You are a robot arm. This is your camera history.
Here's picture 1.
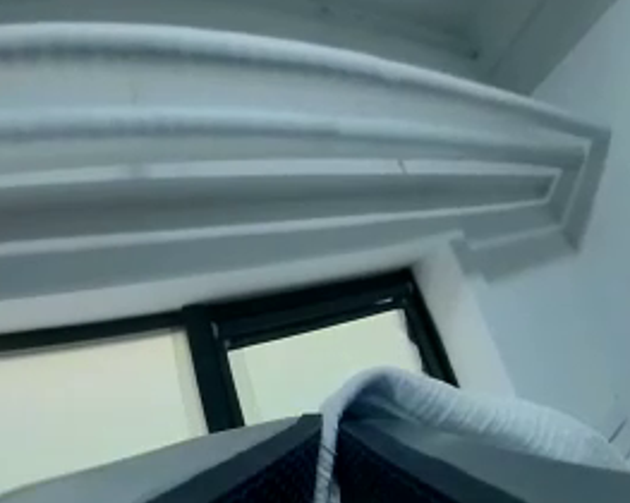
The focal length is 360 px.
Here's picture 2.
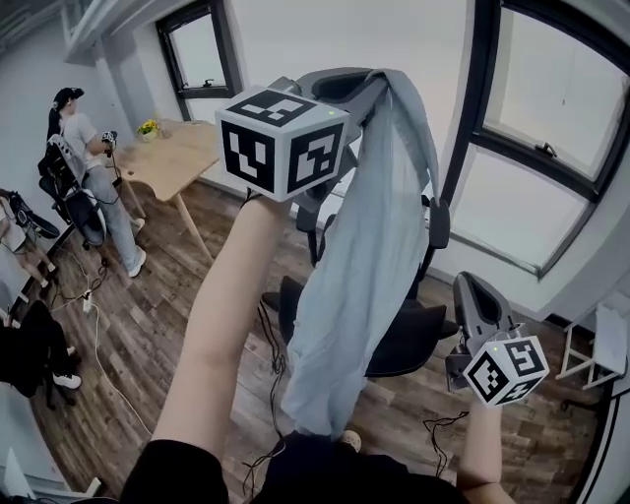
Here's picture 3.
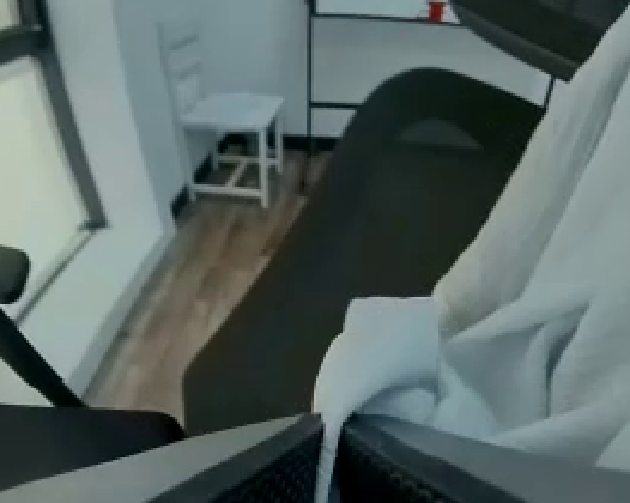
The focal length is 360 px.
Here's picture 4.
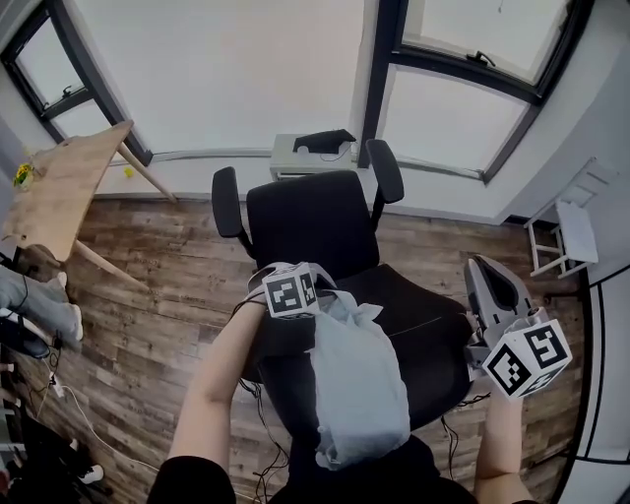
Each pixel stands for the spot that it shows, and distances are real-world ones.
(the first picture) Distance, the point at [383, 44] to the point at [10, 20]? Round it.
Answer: About 6ft.
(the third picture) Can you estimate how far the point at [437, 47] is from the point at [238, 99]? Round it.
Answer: About 3ft.
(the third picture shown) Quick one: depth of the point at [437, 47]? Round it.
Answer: About 5ft.
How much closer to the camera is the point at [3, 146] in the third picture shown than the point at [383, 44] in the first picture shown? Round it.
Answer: 3ft.
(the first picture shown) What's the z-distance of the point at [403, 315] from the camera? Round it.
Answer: About 5ft.
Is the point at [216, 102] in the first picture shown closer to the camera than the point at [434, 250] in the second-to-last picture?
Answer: No.
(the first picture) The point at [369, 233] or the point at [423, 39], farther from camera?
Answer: The point at [423, 39].
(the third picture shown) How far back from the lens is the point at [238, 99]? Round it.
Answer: About 5ft.
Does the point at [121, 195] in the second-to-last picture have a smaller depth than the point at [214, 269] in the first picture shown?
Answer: No.
